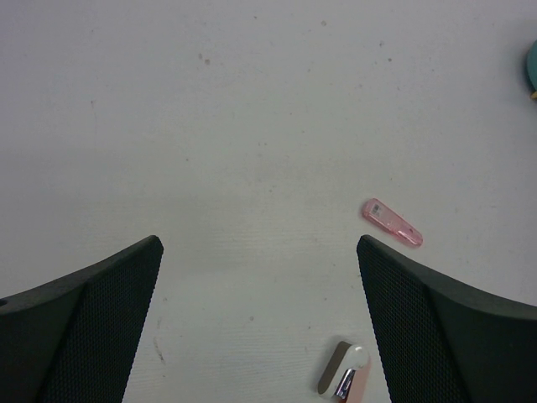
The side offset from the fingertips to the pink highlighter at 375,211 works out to 13.2 cm right.
